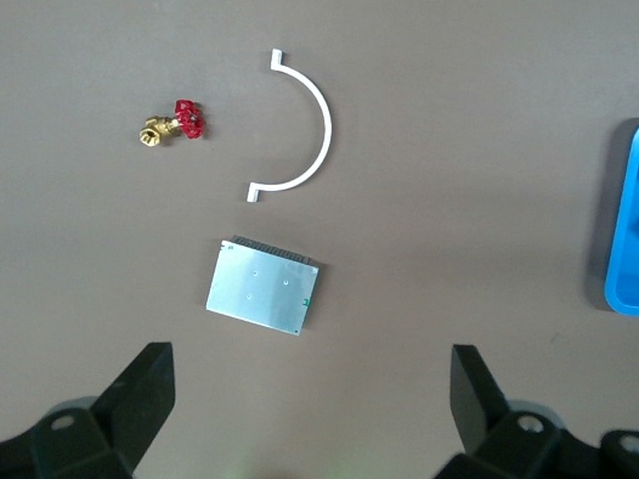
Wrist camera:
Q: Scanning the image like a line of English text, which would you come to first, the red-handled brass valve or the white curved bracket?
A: the red-handled brass valve
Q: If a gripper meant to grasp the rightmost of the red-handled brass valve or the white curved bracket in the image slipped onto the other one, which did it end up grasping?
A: the red-handled brass valve
